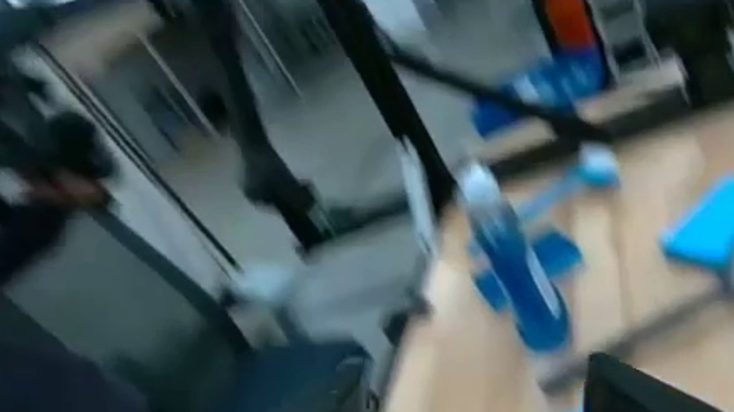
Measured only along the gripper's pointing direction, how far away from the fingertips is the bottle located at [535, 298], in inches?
12.7 inches
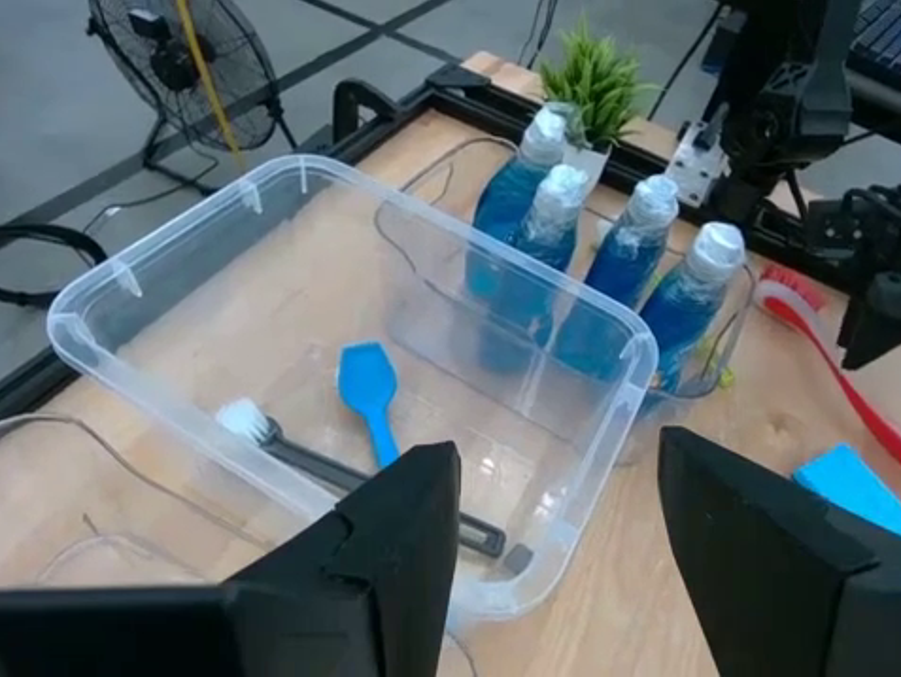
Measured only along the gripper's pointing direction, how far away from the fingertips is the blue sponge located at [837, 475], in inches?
12.1 inches
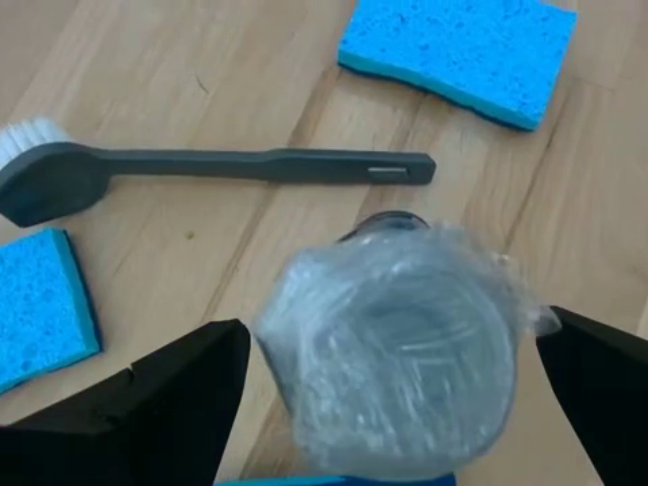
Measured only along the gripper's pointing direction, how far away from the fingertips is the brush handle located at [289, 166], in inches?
4.3 inches
